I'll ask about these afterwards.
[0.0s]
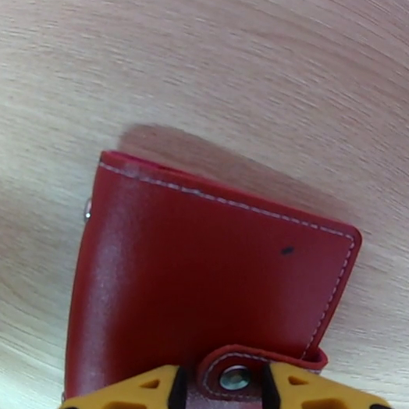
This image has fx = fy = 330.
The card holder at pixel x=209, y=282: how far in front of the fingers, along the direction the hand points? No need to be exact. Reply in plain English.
Around 1cm to go.
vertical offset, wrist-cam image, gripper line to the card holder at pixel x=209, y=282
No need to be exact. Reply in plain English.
Around 3cm up, I think.
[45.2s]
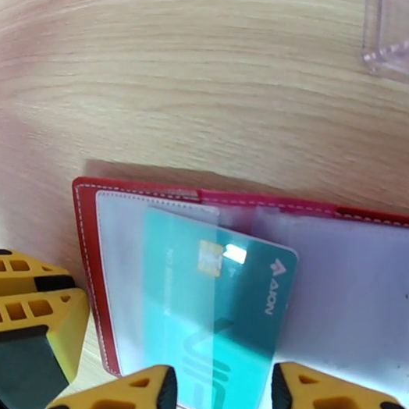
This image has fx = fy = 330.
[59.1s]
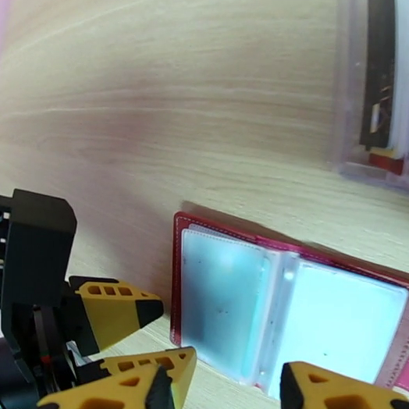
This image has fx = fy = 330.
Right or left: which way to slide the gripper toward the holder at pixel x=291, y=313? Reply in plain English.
Right for the holder at pixel x=291, y=313.
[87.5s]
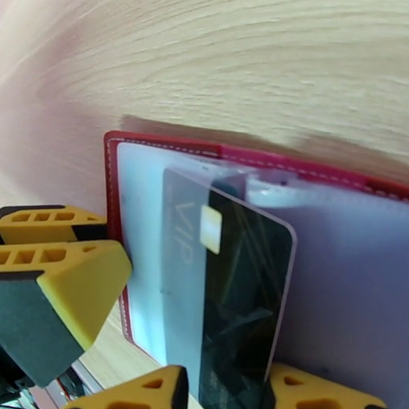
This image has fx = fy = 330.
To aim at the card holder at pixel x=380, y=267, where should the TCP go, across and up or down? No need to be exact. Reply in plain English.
Move 3cm right and 5cm up.
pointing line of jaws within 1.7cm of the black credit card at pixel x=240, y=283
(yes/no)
No
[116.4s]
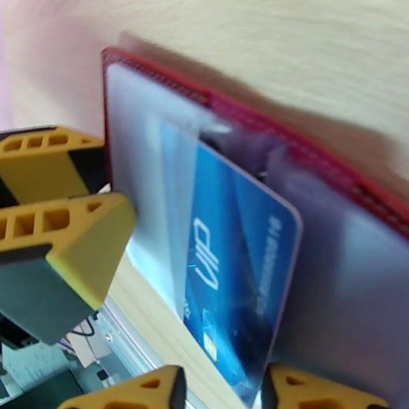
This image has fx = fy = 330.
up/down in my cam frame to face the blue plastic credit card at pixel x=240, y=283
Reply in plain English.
Up, in the camera frame.
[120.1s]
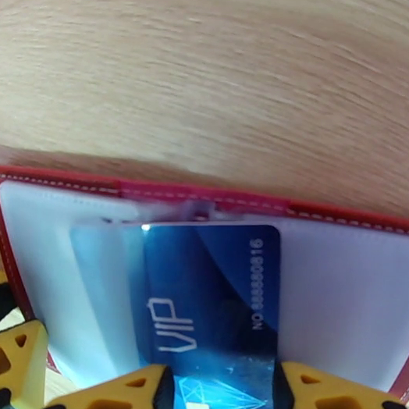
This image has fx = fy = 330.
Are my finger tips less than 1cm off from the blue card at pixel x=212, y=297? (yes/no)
No
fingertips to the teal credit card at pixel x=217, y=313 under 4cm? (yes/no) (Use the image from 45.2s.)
Yes
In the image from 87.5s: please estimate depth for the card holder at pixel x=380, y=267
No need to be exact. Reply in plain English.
Estimated at 6cm.
